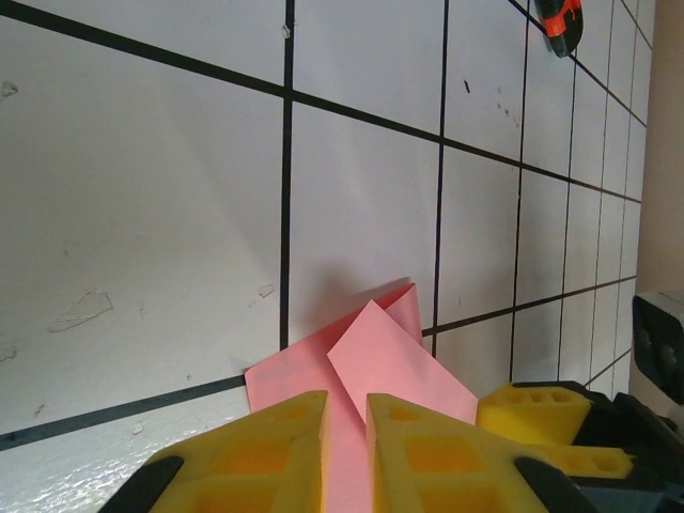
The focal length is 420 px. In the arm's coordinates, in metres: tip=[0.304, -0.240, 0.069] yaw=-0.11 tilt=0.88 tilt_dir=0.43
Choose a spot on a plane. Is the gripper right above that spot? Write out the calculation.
Plane: at (374, 364)
Going straight down, the gripper lands at: (210, 358)
Offset right in the picture: about 0.066 m
Offset up in the picture: about -0.014 m
Picture right, in the arm's axes = (cos(yaw), sin(yaw)) = (cos(-0.11), sin(-0.11)) = (0.994, -0.110)
Picture up, in the arm's axes = (-sin(yaw), cos(yaw)) = (0.110, 0.994)
Move = offset right * picture right + offset up * picture up = 0.066 * (0.994, -0.110) + (-0.014) * (0.110, 0.994) = (0.064, -0.021) m
Goal = tip + move = (0.304, -0.240) + (0.064, -0.021) = (0.368, -0.261) m
Length of the move = sqrt(0.064^2 + (-0.021)^2) = 0.067 m
Lined up (within 0.02 m)? 0.067 >= 0.02, so no
